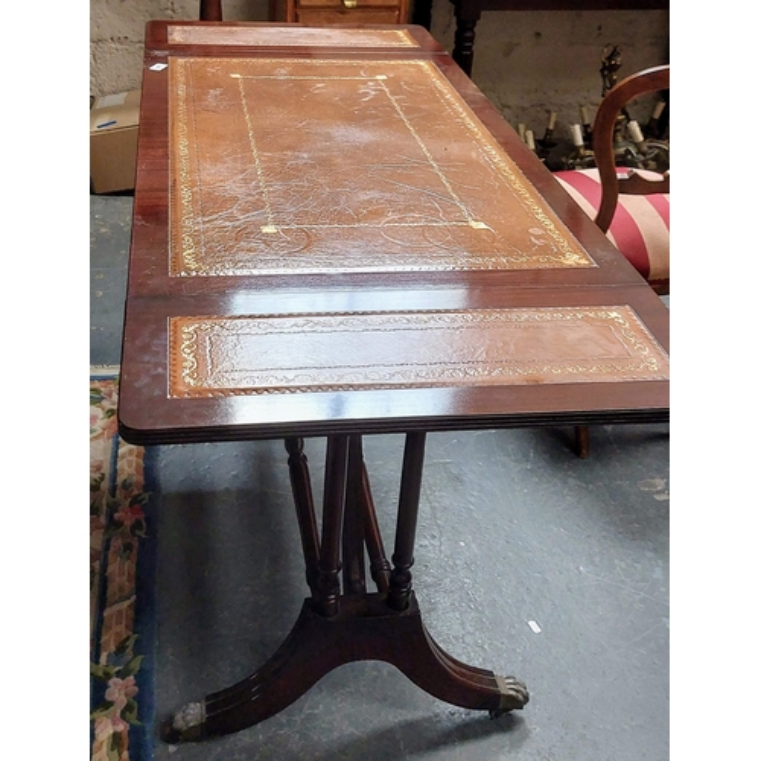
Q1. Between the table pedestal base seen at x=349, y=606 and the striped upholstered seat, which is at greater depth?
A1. The striped upholstered seat, I'd say.

